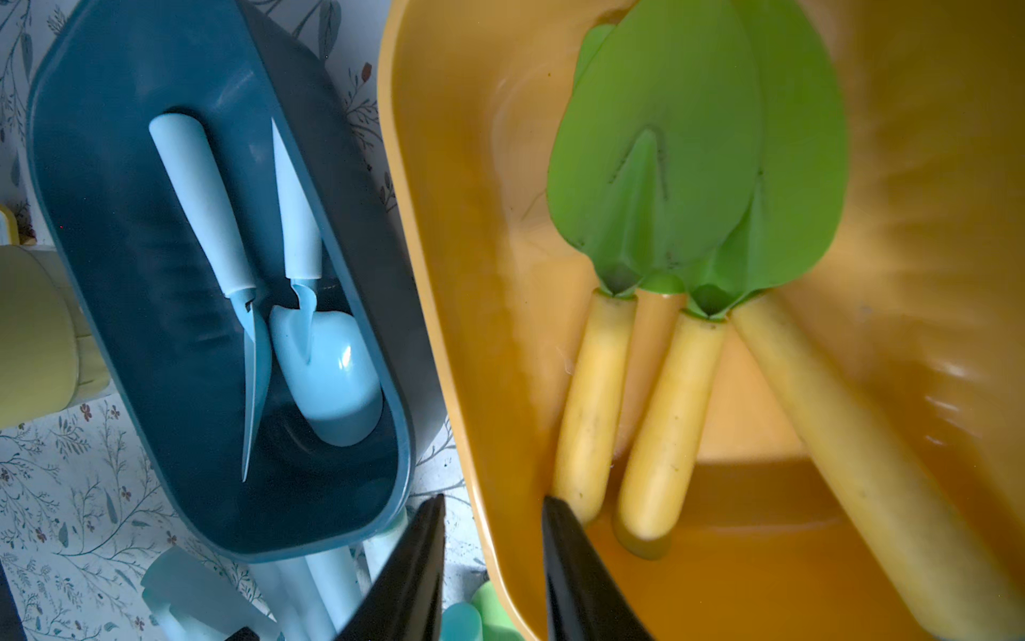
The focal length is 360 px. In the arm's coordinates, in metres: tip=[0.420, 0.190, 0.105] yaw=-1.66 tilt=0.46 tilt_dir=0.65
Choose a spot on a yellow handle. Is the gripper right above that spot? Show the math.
Yellow handle: at (589, 415)
Spot straight below the gripper: (555, 401)
Error right in the picture ~ 0.019 m
Error up in the picture ~ 0.006 m (measured parallel to the ground, though from here the point appears below the landing spot)
Picture right, in the arm's axes = (cos(yaw), sin(yaw)) = (cos(-1.66), sin(-1.66)) = (-0.089, -0.996)
Picture up, in the arm's axes = (-sin(yaw), cos(yaw)) = (0.996, -0.089)
Move = error right * picture right + error up * picture up = 0.019 * (-0.089, -0.996) + 0.006 * (0.996, -0.089) = (0.004, -0.019) m
Target = tip + move = (0.420, 0.190) + (0.004, -0.019) = (0.424, 0.171) m
Length of the move = sqrt(0.004**2 + (-0.019)**2) = 0.019 m
Lined up (within 0.02 m)? 0.019 < 0.02, so yes
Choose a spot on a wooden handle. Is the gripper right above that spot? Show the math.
Wooden handle: at (888, 488)
Spot straight below the gripper: (555, 401)
Error right in the picture ~ 0.105 m
Error up in the picture ~ 0.001 m
Picture right, in the arm's axes = (cos(yaw), sin(yaw)) = (cos(-1.66), sin(-1.66)) = (-0.089, -0.996)
Picture up, in the arm's axes = (-sin(yaw), cos(yaw)) = (0.996, -0.089)
Move = error right * picture right + error up * picture up = 0.105 * (-0.089, -0.996) + 0.001 * (0.996, -0.089) = (-0.008, -0.105) m
Target = tip + move = (0.420, 0.190) + (-0.008, -0.105) = (0.412, 0.085) m
Length of the move = sqrt((-0.008)**2 + (-0.105)**2) = 0.105 m
Lined up (within 0.02 m)? 0.105 >= 0.02, so no
